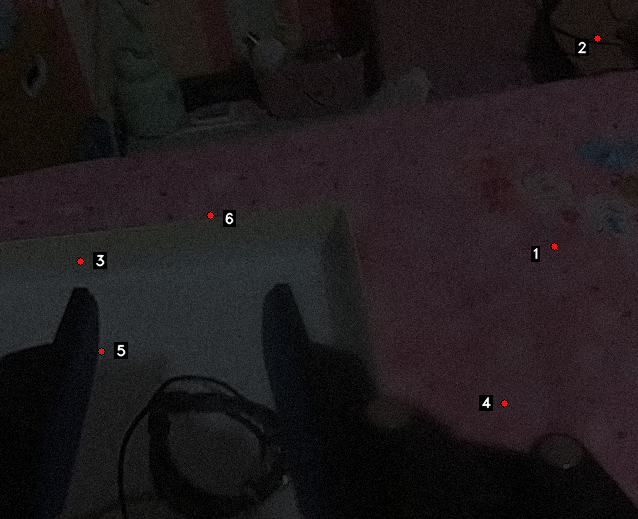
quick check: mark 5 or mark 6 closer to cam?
Mark 5
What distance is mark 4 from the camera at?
Roughly 252 mm
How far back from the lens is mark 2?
Roughly 826 mm
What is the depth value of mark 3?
Roughly 324 mm
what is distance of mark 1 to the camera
Roughly 305 mm
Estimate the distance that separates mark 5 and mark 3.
Roughly 61 mm
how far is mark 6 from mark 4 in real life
Roughly 206 mm
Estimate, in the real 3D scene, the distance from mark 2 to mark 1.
Roughly 693 mm
